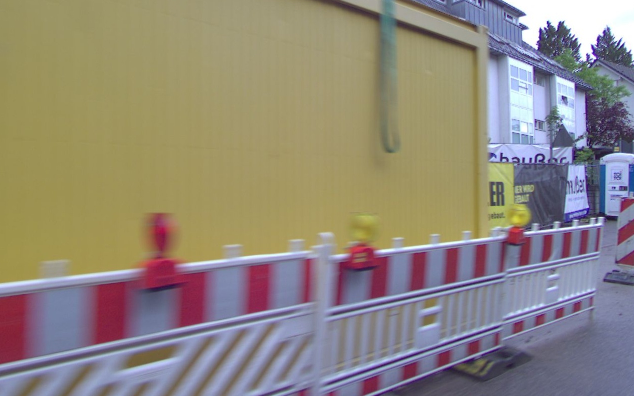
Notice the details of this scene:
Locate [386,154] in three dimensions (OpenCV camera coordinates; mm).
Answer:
(516, -312, 3759)

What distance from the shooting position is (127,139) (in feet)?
7.91

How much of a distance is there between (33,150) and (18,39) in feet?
1.53

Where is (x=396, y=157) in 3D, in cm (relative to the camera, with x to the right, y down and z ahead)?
(60, -30, 387)

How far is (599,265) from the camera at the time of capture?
29.8 feet

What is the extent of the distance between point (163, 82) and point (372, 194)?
174 centimetres

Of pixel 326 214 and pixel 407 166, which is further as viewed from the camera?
pixel 407 166

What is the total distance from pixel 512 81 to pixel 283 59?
27.2 meters

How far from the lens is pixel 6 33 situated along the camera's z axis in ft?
6.65

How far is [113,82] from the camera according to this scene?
2374 millimetres

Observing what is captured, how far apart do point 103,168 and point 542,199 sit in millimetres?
14224

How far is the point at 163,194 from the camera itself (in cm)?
255

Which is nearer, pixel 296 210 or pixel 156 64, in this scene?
pixel 156 64

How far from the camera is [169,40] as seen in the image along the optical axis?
2.55 meters

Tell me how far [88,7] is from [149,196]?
92 centimetres

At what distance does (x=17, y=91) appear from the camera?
2.07 m

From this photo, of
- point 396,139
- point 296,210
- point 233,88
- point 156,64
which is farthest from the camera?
point 396,139

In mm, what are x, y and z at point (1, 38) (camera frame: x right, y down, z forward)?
(-1338, -652, 2014)

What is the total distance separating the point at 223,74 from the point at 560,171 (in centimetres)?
1443

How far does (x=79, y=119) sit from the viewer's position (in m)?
2.26

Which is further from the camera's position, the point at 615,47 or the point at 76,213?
the point at 615,47

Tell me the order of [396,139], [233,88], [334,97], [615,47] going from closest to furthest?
[233,88], [334,97], [396,139], [615,47]

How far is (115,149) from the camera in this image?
2372mm
